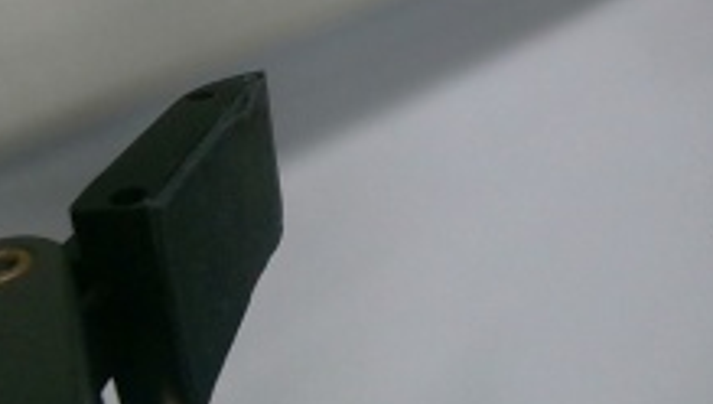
Of the surface at column 421, row 363 and the surface at column 193, row 190, the one with the larger depth is the surface at column 421, row 363.
The surface at column 11, row 281 sits 7.4 centimetres from the camera.
The 3D distance between the surface at column 206, row 200 and the surface at column 193, row 190 comes to 0.4 centimetres.
